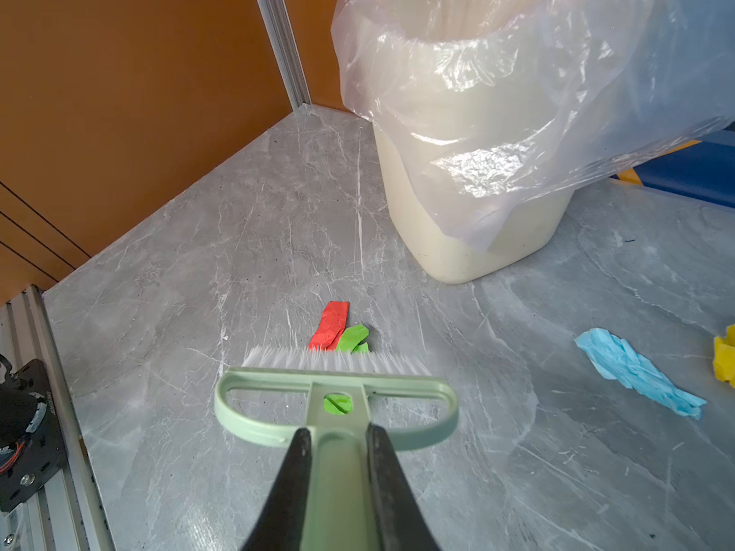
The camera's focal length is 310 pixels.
Query: Compute the depth difference, the surface at (112, 95) minus the pale green brush located at (339, 375).
Result: About 42 centimeters further away.
Query: The surface at (636, 26) and the light blue scrap located at (635, 377): which one is nearer to the camera?
Result: Going with the surface at (636, 26).
Query: Estimate how far from the lens the surface at (324, 501) is.
Result: Estimated at 7 centimeters.
Query: depth from camera for the surface at (169, 440)
Result: Around 35 centimeters.
Query: Which is closer: the surface at (50, 218), the red scrap located at (330, 324)?
Result: The red scrap located at (330, 324) is closer to the camera.
Query: I'd like the distance from the camera to the surface at (682, 244).
Result: Close to 39 centimeters.
